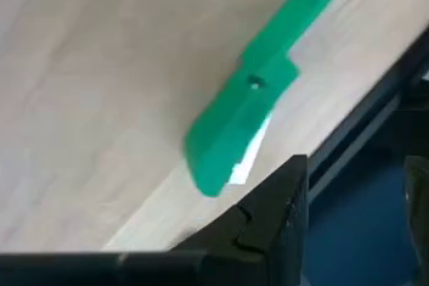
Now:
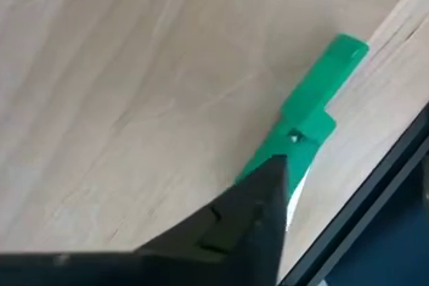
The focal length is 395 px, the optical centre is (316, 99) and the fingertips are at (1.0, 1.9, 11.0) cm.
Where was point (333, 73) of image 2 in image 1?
[300, 17]
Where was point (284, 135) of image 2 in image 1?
[244, 82]
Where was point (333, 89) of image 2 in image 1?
[299, 33]
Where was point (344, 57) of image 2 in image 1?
[313, 0]
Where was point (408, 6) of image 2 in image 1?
out of view
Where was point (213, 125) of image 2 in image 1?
[165, 66]
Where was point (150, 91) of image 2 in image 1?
[89, 25]
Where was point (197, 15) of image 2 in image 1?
out of view
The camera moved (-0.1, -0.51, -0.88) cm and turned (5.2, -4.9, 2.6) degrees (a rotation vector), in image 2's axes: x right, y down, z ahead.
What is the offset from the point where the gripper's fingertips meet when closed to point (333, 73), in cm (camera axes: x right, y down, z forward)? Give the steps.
Match in image 1: (300, 17)
Lens distortion: small
Without the rotation = (300, 17) rotated by (-5.2, 4.9, -2.6) degrees = (331, 54)
Parallax in y = 54 - 73 = -19 px
Pixels from centre = 54 - 99 = -45 px
Depth = (focal length × move down - pixels from centre × move ahead) / parallax = (395 × (-0.51) - (-45) × (-0.88)) / (-19) = (-201.45 - 39.6) / (-19) = -241.05 / (-19) = 12.7 cm
Right of the camera = (x - centre x) × depth / focal length = (333 - 316) × 12.7 / 395 = 0.5 cm
Down from the camera = (y - centre y) × depth / focal length = (73 - 99) × 12.7 / 395 = -0.8 cm
From the fingertips = (right, down, depth) - fingertips = (0.5, -0.8, 12.7) - (1.0, 1.9, 11.0) = (-0.5, -2.7, 1.7) cm
Would the fingertips close on that exact spot? no
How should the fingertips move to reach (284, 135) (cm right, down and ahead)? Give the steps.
Match in image 1: (244, 82)
Lens distortion: small
Without the rotation = (244, 82) rotated by (-5.2, 4.9, -2.6) degrees = (279, 120)
Parallax in y = 120 - 135 = -15 px
Pixels from centre = 120 - 99 = 21 px
Depth = (focal length × move down - pixels from centre × move ahead) / parallax = (395 × (-0.51) - 21 × (-0.88)) / (-15) = (-201.45 - (-18.48)) / (-15) = -182.97 / (-15) = 12.2 cm
Right of the camera = (x - centre x) × depth / focal length = (284 - 316) × 12.2 / 395 = -1.0 cm
Down from the camera = (y - centre y) × depth / focal length = (135 - 99) × 12.2 / 395 = 1.1 cm
From the fingertips = (right, down, depth) - fingertips = (-1.0, 1.1, 12.2) - (1.0, 1.9, 11.0) = (-2.0, -0.8, 1.2) cm
Would the fingertips close on that exact spot? maybe
